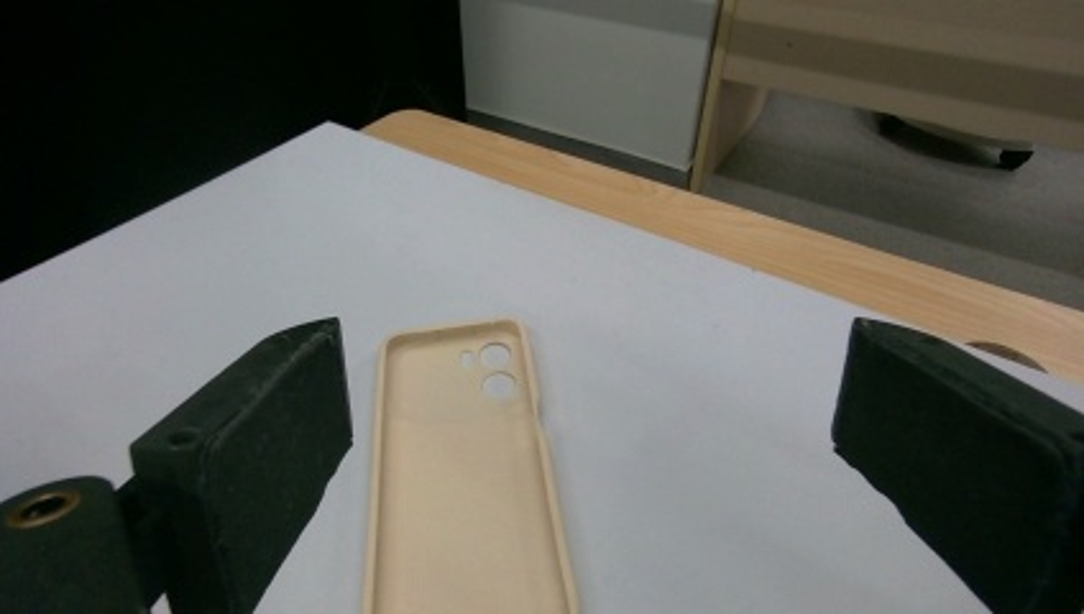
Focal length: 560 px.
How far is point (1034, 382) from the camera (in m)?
0.286
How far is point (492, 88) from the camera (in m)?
1.724
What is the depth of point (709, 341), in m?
0.312
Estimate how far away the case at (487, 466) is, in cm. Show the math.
True span ≈ 8.1 cm
Edges: (374, 466), (550, 466)
Span in the image = 550 − 374 = 176 px
Distance from the camera = focal length × true span ÷ span in the image = 560 × 8.1 ÷ 176 = 25.8 cm
